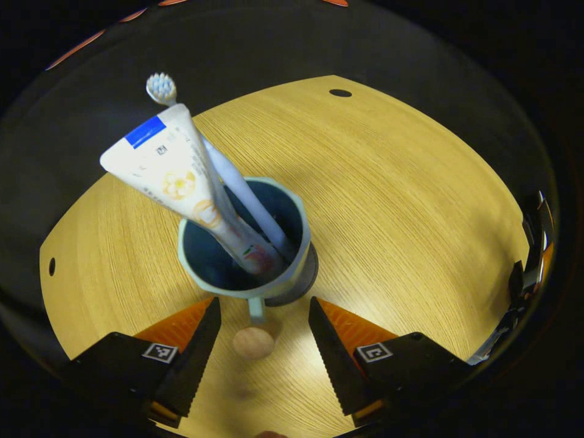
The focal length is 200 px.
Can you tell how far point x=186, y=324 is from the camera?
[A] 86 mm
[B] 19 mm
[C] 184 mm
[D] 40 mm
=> [A] 86 mm
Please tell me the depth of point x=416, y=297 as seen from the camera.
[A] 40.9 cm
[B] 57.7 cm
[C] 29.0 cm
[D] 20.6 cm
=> [D] 20.6 cm
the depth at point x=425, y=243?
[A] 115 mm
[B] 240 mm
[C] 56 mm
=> [B] 240 mm
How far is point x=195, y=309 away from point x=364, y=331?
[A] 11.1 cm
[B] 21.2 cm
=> [A] 11.1 cm
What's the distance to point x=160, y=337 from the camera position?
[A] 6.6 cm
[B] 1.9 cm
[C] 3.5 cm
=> [A] 6.6 cm
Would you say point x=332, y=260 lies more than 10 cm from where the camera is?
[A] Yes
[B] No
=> [A] Yes
